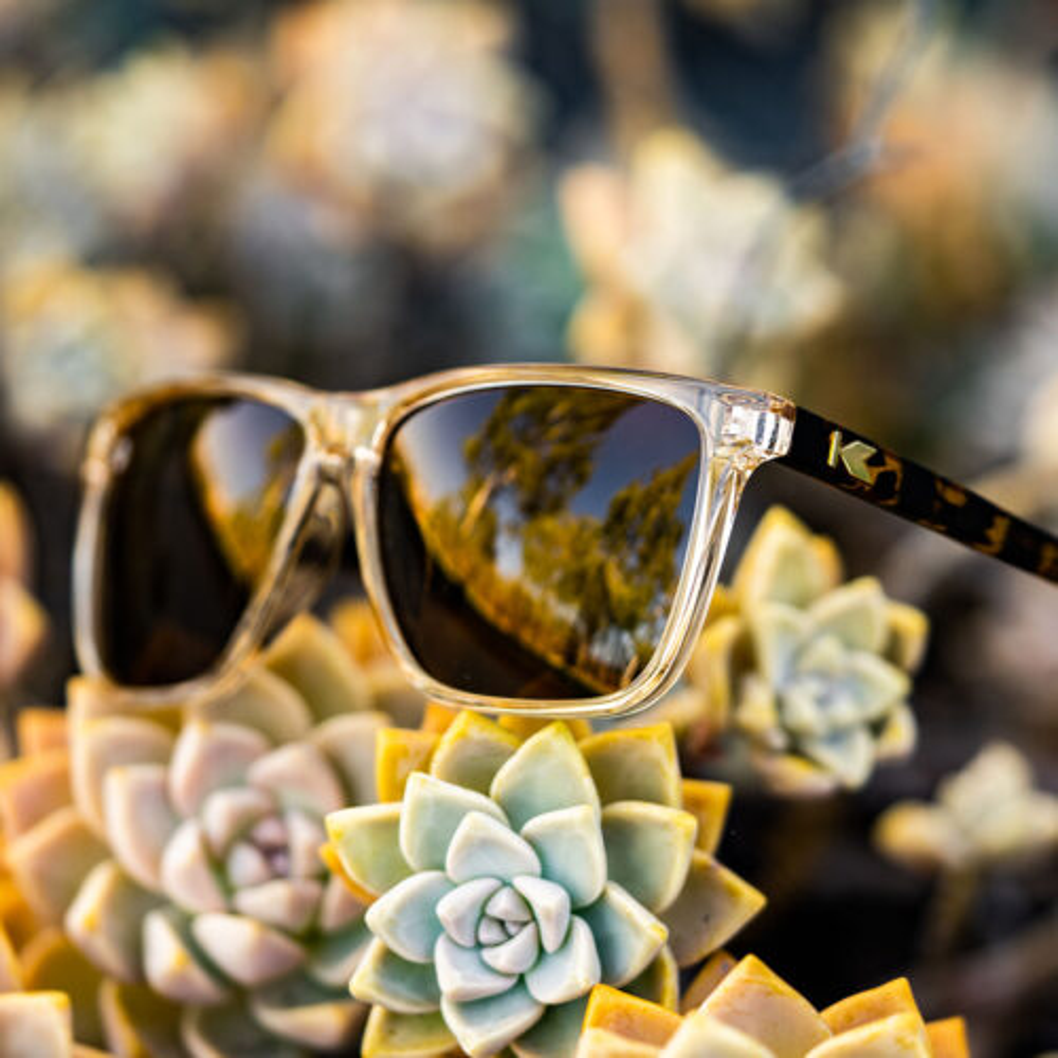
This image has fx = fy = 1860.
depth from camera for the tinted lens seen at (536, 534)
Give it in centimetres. 30.3 cm
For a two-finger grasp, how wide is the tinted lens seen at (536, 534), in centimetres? 5.5 cm
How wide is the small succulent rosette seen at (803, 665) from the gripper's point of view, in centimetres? 4.8 cm
